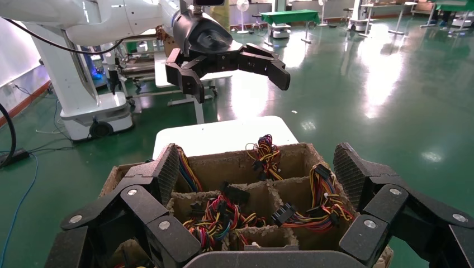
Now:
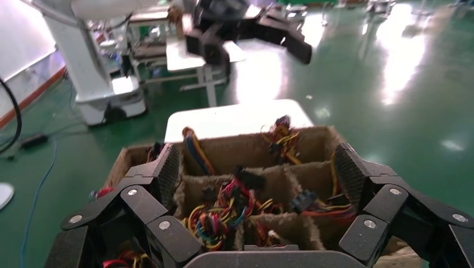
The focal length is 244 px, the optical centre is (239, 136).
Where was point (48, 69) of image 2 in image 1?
[32, 83]
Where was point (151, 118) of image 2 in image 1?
[138, 134]
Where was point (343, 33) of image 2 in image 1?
[325, 50]
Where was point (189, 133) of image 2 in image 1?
[178, 150]
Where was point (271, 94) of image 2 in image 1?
[257, 110]
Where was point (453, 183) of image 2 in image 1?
[430, 193]
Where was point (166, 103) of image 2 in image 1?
[154, 118]
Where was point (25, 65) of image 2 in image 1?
[8, 79]
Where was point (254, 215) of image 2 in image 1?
[239, 228]
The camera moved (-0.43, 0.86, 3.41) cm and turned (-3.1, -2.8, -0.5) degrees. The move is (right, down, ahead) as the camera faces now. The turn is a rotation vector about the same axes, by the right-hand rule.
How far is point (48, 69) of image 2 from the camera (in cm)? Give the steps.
Same point in image 1: (32, 83)
Lens distortion: small
Corrected for the turn = (32, 83) rotated by (3.1, 2.8, 0.5) degrees = (50, 70)
Shift in x = 50 - 48 = 2 px, too small to triangulate
Depth: about 372.1 cm
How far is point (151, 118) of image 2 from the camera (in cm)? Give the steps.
Same point in image 1: (138, 134)
Lens distortion: small
Corrected for the turn = (138, 134) rotated by (3.1, 2.8, 0.5) degrees = (152, 120)
Shift in y = 120 - 118 = 2 px, too small to triangulate
Depth: about 263.7 cm
